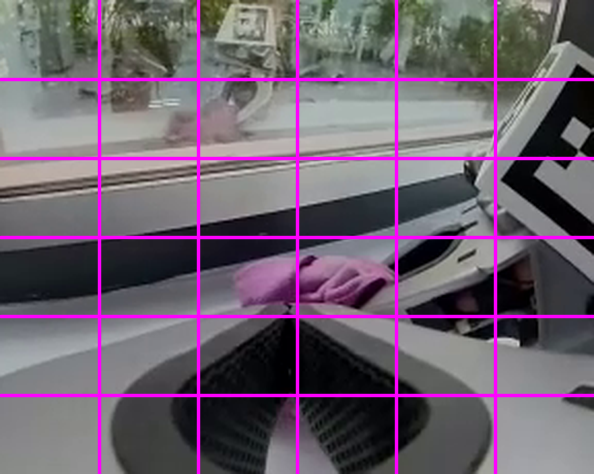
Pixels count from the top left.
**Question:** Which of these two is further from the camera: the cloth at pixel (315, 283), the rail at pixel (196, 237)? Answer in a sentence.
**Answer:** When the cloth at pixel (315, 283) and the rail at pixel (196, 237) are compared by camera distance, the farther is the rail.

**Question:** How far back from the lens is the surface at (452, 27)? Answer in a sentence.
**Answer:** From where the picture was taken, the surface at (452, 27) is about 322 millimetres away.

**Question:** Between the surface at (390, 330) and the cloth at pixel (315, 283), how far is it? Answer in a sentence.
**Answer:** The segment joining the cloth at pixel (315, 283) and the surface at (390, 330) has a length of 99 millimetres.

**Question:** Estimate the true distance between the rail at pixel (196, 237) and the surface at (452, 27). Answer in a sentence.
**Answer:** In the real scene, the rail at pixel (196, 237) and the surface at (452, 27) are separated by 399 millimetres, point to point.

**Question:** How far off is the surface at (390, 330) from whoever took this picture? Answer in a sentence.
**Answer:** The surface at (390, 330) sits 93 millimetres from the camera.

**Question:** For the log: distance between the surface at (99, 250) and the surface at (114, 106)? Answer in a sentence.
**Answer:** Measured in 3D, the distance from the surface at (99, 250) to the surface at (114, 106) is 133 millimetres.

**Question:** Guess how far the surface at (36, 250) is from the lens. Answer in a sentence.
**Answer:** The scene depth at the surface at (36, 250) is 177 millimetres.

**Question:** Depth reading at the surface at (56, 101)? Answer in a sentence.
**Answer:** The surface at (56, 101) appears at a camera distance of 211 millimetres.

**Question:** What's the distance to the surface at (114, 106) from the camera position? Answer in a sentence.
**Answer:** The distance from the camera to the surface at (114, 106) is 235 millimetres.

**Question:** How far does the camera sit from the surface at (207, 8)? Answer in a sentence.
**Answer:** Relative to the camera, the surface at (207, 8) sits at a depth of 212 millimetres.

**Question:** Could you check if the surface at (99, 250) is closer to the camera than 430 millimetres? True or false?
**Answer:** True.

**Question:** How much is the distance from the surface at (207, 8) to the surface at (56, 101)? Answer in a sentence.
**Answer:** The real-world distance between the surface at (207, 8) and the surface at (56, 101) is approximately 158 millimetres.

